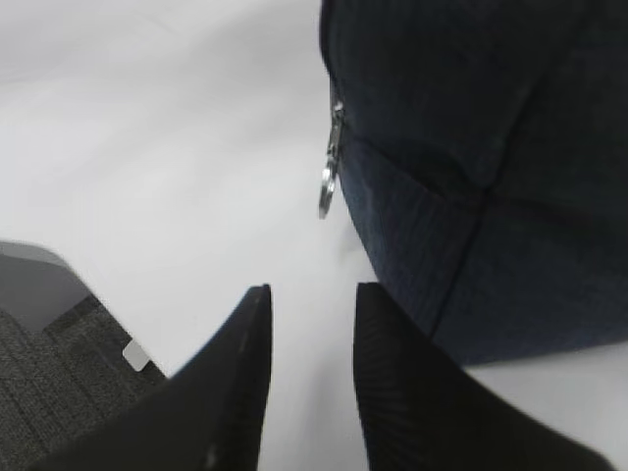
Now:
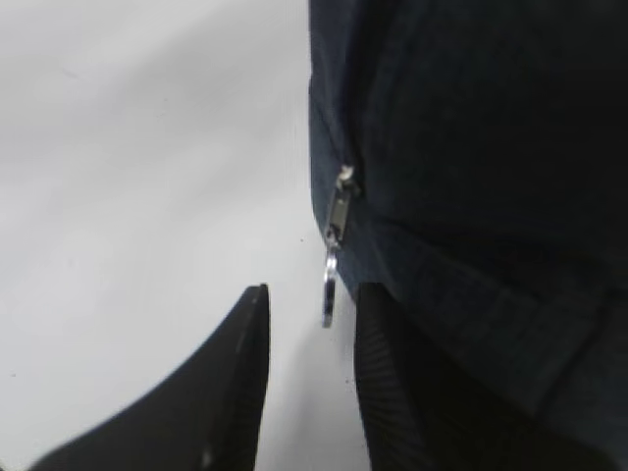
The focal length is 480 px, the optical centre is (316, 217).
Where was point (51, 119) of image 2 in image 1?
[156, 67]
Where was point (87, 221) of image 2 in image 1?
[174, 147]
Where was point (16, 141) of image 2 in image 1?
[128, 81]
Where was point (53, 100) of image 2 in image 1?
[159, 53]
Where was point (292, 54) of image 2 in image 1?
hidden
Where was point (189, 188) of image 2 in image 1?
[253, 134]
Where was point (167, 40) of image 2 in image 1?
[254, 14]
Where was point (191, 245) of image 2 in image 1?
[247, 175]
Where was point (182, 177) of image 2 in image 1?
[248, 124]
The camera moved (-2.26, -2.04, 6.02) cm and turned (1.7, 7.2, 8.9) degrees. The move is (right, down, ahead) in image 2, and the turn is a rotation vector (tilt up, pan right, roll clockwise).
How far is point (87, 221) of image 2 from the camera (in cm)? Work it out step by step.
Match in image 1: (174, 147)
Lens distortion: small
With the camera's turn undone = (174, 147) rotated by (-1.7, -7.2, -8.9) degrees = (98, 187)
Disparity in y = 187 − 221 = -34 px
Pixels from centre = 187 − 217 = -30 px
Depth = (focal length × move down − pixels from centre × move ahead) / disparity = (480 × (-2.04) − (-30) × 6.02) / (-34) = (-979.2 − (-180.6)) / (-34) = -798.6 / (-34) = 23.5 cm
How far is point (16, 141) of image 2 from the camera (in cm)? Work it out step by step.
Match in image 1: (128, 81)
Lens distortion: small
With the camera's turn undone = (128, 81) rotated by (-1.7, -7.2, -8.9) degrees = (37, 125)
Disparity in x = 37 − 16 = 21 px
Pixels from centre = 37 − 316 = -279 px
Depth = (focal length × move right − pixels from centre × move ahead) / disparity = (480 × (-2.26) − (-279) × 6.02) / 21 = (-1084.8 − (-1679.58)) / 21 = 594.78 / 21 = 28.3 cm
